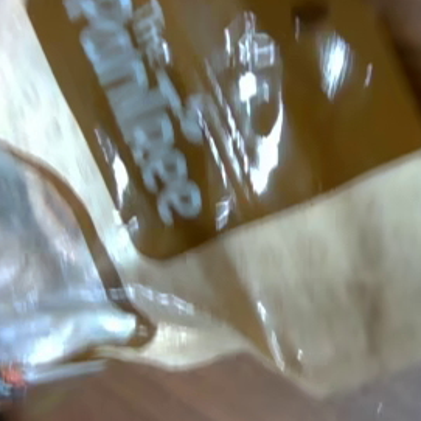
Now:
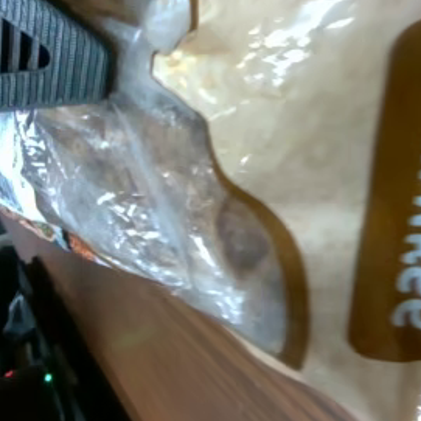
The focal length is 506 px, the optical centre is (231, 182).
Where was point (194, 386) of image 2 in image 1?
out of view
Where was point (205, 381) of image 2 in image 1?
out of view
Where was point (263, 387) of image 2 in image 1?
out of view
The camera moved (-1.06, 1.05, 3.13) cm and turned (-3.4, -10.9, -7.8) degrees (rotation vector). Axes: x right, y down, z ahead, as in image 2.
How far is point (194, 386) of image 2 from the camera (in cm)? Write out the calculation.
In image 1: out of view, so can't triangulate
Depth by eye ≈ 25.3 cm
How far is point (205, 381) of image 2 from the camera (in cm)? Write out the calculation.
In image 1: out of view, so can't triangulate
Depth by eye ≈ 24.2 cm
